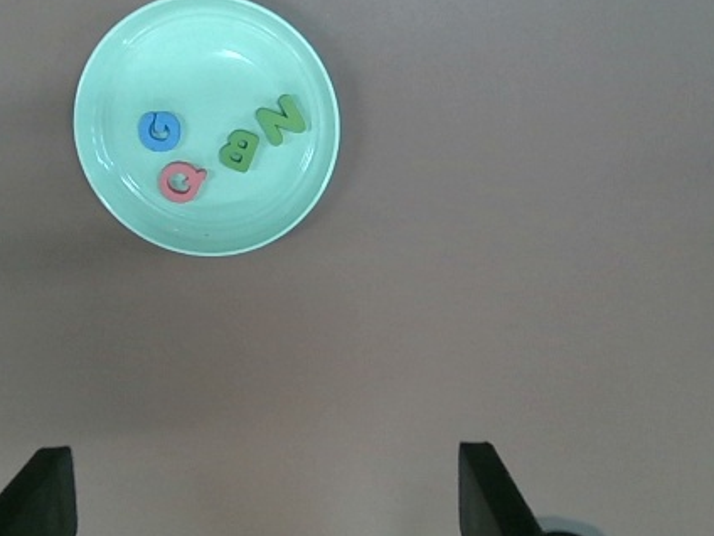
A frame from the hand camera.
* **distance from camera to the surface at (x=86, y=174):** 47.4 cm
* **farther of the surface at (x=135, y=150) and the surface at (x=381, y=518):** The surface at (x=381, y=518)
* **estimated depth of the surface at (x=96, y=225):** 51.8 cm
